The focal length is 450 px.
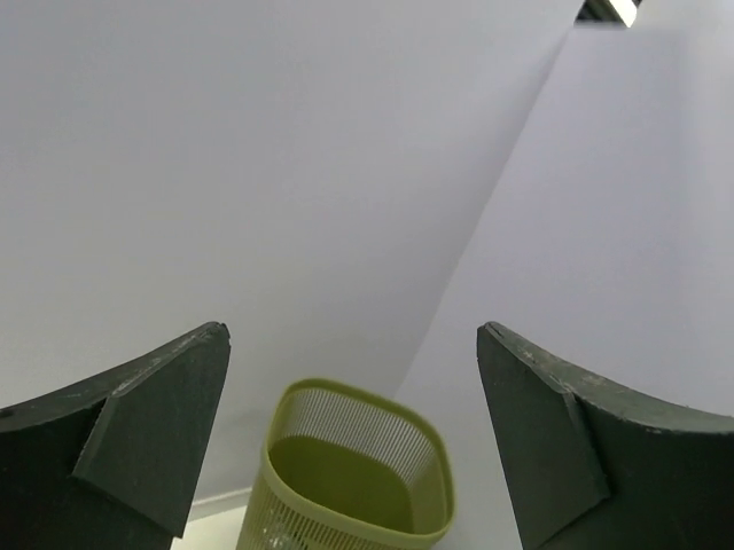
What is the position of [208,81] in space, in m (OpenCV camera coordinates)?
(-0.168, -0.207, 0.461)

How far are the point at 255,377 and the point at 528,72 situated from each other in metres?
0.651

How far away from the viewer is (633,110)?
65.0 cm

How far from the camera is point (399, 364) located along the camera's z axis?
898 millimetres

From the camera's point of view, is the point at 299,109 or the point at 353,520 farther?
the point at 299,109

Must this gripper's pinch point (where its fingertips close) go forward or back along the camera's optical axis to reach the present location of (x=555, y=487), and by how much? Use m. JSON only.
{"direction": "back", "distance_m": 0.058}

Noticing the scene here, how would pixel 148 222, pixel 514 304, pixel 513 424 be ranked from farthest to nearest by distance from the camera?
pixel 514 304 → pixel 148 222 → pixel 513 424

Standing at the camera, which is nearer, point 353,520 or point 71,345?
point 353,520

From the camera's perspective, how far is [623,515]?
6.9 cm

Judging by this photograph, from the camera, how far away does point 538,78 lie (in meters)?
0.725

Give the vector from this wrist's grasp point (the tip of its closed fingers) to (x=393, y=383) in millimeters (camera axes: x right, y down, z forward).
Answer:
(54, 192, 768)

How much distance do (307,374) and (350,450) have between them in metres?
0.149

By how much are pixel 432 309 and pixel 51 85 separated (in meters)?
0.667

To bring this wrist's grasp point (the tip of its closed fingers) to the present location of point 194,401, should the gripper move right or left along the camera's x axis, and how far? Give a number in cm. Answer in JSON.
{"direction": "left", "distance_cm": 4.2}

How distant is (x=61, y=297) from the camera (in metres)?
0.494

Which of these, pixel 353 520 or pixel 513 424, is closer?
pixel 513 424

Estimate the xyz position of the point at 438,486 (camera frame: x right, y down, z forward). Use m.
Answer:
(0.089, 0.267, 0.580)

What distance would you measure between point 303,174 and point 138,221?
20.4cm

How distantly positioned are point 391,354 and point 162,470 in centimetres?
77.6

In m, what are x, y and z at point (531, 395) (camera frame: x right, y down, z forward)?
(0.037, 0.027, 0.104)

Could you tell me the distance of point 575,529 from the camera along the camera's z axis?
0.083 metres

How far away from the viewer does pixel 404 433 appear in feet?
2.227

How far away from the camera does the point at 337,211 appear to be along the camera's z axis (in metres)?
0.638

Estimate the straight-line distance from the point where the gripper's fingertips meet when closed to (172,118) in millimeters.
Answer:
409

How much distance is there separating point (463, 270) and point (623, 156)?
12.56 inches

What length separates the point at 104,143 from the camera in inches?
17.12

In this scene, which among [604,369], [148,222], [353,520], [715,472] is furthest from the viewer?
[604,369]
